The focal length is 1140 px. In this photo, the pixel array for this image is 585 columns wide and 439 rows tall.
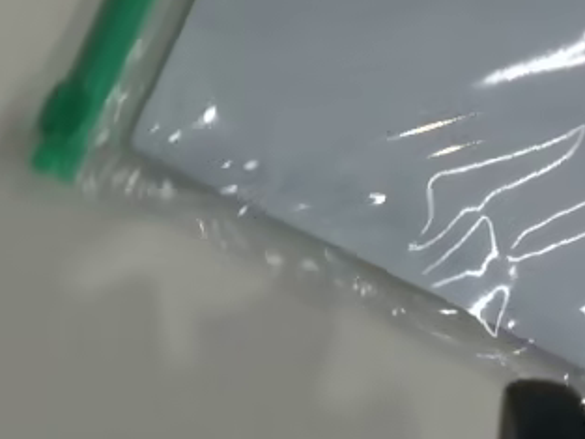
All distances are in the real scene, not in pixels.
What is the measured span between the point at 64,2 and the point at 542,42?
0.120m

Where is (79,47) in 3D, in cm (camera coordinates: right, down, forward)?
(-4.9, -4.0, 26.4)

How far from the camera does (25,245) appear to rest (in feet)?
0.866

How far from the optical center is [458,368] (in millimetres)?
294

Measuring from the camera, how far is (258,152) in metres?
0.275

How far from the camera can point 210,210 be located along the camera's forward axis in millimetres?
274

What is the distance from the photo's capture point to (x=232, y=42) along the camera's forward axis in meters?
0.272

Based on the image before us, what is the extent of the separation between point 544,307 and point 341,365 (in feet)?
0.187

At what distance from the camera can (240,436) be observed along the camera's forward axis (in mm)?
279

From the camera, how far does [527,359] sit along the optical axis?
0.299 m

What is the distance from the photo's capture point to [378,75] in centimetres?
28.1

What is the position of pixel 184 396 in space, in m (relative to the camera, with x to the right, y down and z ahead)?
(-0.026, 0.043, 0.275)

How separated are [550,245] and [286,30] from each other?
0.089m

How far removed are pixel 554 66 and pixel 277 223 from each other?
0.083m

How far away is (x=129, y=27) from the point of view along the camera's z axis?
265 mm

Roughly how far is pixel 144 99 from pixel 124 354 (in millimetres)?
60

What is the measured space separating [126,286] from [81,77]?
0.164 feet

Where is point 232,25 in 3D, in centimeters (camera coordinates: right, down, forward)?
(-1.4, -4.6, 27.2)
